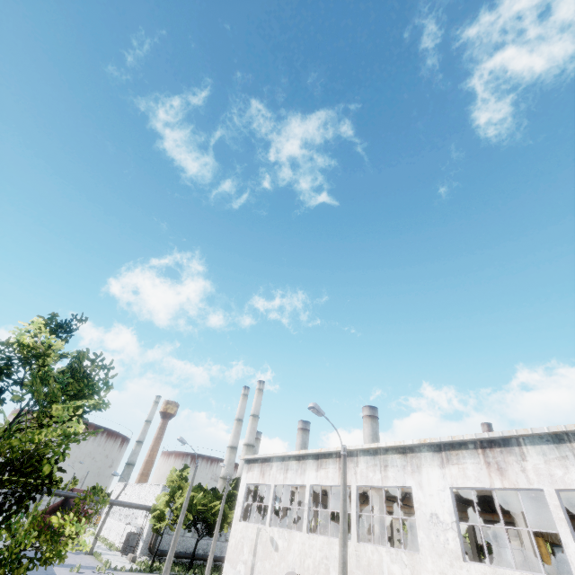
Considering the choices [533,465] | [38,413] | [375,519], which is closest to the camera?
[38,413]

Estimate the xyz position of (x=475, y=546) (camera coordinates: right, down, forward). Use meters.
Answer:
(15.25, 21.00, 23.30)

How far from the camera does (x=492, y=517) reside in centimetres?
2339

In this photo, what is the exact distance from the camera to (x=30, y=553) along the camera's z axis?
2961 centimetres

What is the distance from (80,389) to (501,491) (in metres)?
19.2

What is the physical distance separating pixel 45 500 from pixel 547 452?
10518 centimetres

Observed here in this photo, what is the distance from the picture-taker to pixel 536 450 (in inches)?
476

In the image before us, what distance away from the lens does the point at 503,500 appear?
25562 mm

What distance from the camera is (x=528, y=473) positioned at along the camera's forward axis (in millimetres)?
11922

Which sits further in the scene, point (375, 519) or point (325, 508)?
point (325, 508)

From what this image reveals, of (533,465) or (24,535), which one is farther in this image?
(533,465)

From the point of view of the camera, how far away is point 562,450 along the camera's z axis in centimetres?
1150

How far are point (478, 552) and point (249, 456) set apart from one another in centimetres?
2006

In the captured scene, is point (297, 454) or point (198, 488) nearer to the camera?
point (297, 454)

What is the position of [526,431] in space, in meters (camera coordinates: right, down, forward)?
(10.22, 6.18, 12.32)

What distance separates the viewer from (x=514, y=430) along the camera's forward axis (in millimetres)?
12633

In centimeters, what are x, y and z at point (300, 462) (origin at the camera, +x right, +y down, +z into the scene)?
(99, 1324, 2178)

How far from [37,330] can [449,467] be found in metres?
17.7

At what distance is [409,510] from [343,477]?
21.9 meters

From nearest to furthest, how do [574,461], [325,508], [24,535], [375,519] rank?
[24,535] → [574,461] → [375,519] → [325,508]

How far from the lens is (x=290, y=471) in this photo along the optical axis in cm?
2211

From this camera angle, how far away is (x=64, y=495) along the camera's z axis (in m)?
32.8

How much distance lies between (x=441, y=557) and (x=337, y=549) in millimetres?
6202
